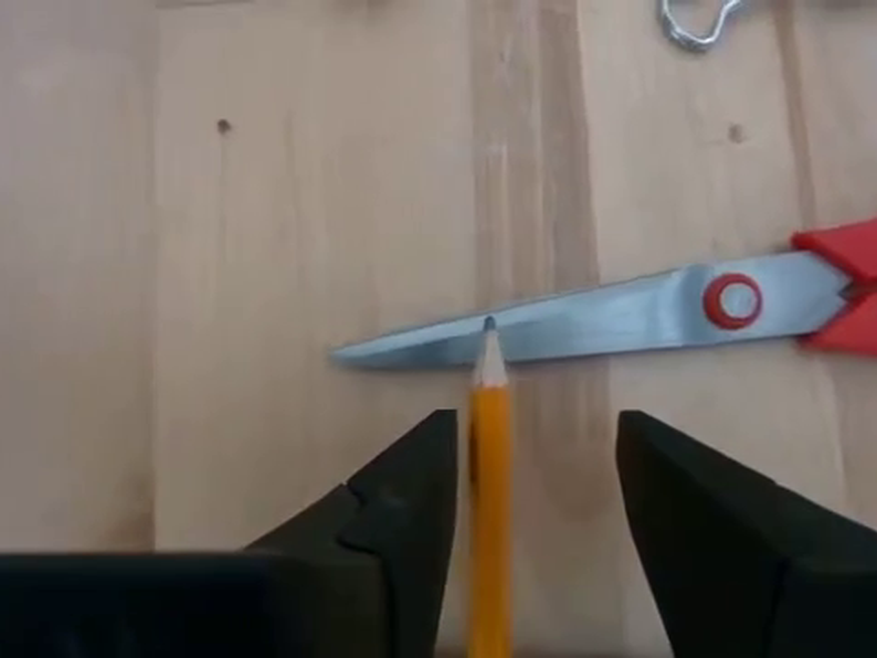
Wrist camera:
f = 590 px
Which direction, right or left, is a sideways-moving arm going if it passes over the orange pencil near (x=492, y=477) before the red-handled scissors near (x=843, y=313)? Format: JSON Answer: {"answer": "right"}
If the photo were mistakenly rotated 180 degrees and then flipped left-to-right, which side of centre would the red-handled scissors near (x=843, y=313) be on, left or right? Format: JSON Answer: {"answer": "right"}
